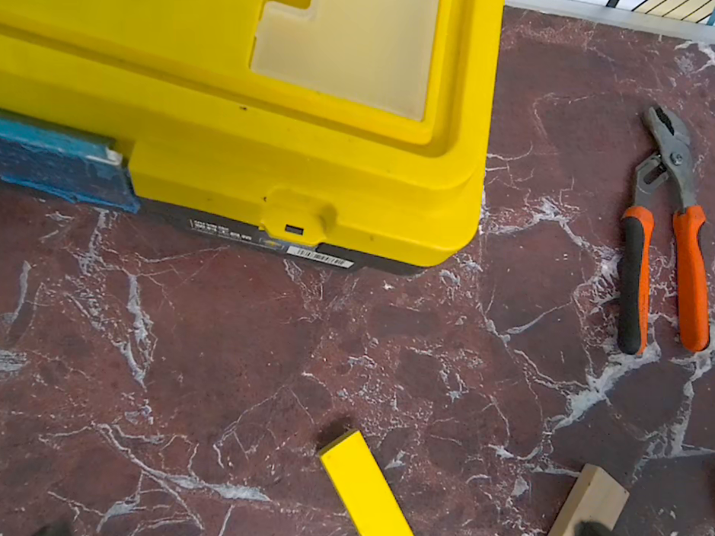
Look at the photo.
The surface at (617, 402) sits 40.8 cm from the camera.
From the viewpoint of this photo, the surface at (68, 530) is 29.4 cm away.
The surface at (328, 216) lies at a distance from the surface at (617, 402) of about 30.8 cm.
Taking depth into account, the surface at (377, 453) and the surface at (38, 431) are 21.4 cm apart.
